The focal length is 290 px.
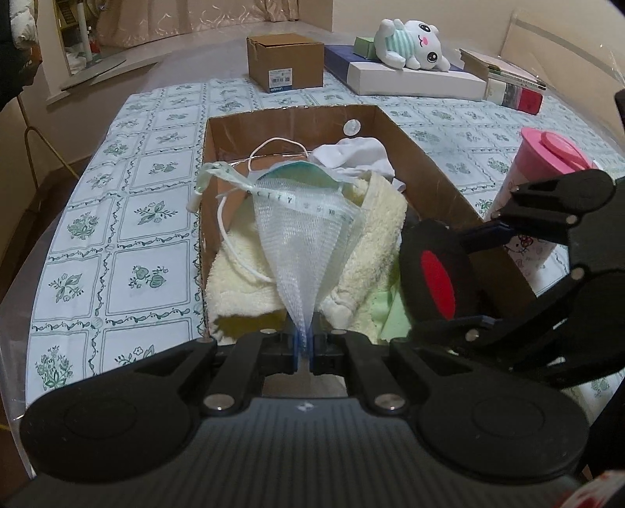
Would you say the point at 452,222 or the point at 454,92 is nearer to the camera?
the point at 452,222

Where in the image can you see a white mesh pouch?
(309,242)

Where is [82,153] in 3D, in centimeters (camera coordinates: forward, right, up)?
(119.2, -122.1, 51.3)

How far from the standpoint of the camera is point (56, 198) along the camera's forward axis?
1123 millimetres

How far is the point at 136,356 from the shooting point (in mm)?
189

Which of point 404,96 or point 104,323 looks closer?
point 104,323

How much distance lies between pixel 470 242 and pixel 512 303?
0.062 meters

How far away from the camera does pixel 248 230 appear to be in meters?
0.160

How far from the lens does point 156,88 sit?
58.1cm

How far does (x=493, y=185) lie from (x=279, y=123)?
31.1cm

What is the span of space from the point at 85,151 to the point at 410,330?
172.8cm

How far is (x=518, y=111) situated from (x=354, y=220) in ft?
2.621

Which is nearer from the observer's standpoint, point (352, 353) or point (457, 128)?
point (352, 353)

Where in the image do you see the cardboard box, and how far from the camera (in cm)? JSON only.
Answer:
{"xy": [424, 174], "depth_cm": 27.2}

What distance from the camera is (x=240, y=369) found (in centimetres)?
7.6

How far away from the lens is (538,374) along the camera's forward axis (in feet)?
0.276

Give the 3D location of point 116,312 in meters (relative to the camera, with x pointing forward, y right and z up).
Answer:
(0.212, -0.164, -0.057)

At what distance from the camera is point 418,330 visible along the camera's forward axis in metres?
0.157

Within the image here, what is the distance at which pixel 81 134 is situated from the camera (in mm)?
1110
